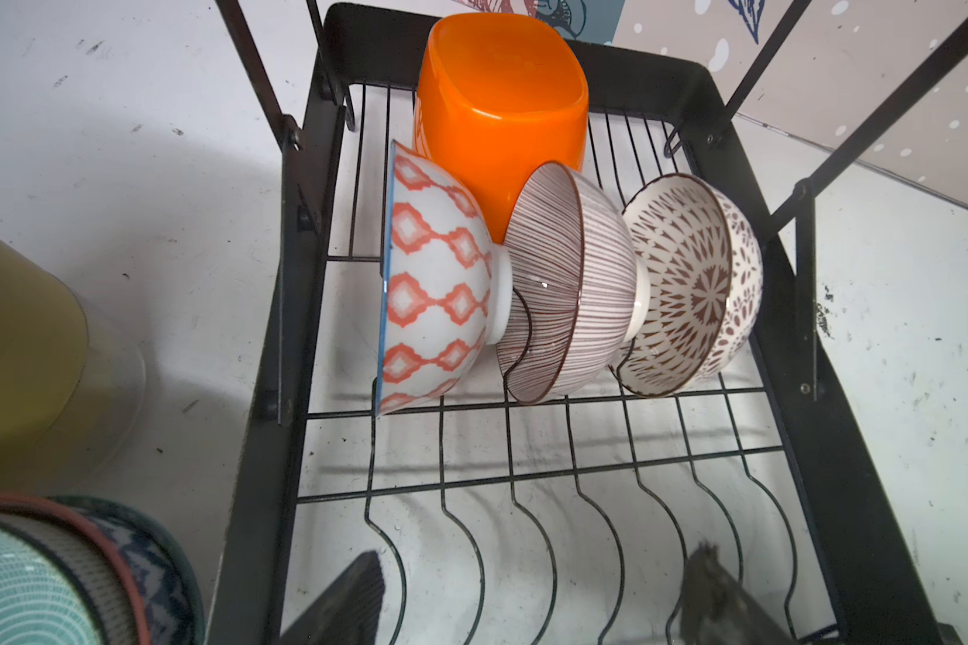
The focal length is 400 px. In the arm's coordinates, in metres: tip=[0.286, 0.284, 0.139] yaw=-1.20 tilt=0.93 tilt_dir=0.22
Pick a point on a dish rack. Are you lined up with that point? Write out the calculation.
Dish rack: pixel (828, 426)
Where the gripper would land if it went straight down: (486, 559)
Offset right in the picture ≈ 0.182 m
Offset up in the picture ≈ 0.060 m
Picture right, in the arm's axes = (cos(yaw), sin(yaw)) = (cos(-1.20), sin(-1.20)) = (0.362, -0.932)
Picture up, in the arm's axes = (-sin(yaw), cos(yaw)) = (0.932, 0.362)
Move = offset right × picture right + offset up × picture up = 0.182 × (0.362, -0.932) + 0.060 × (0.932, 0.362) = (0.122, -0.148) m
New position = tip + move = (0.286, 0.284) + (0.122, -0.148) = (0.408, 0.136) m
Length of the move = √(0.122² + (-0.148)²) = 0.192 m
Lined up (within 0.02 m)? 0.192 ≥ 0.02, so no
